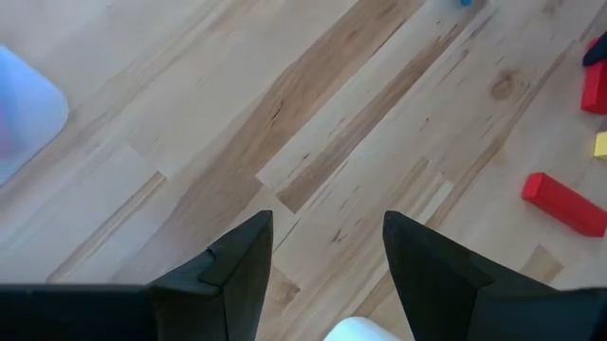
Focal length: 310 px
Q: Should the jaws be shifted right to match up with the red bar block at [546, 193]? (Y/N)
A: Y
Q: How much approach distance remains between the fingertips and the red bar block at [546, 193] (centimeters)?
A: 15.1 cm
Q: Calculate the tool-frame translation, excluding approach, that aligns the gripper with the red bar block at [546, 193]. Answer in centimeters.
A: right: 20.3 cm and down: 5.3 cm
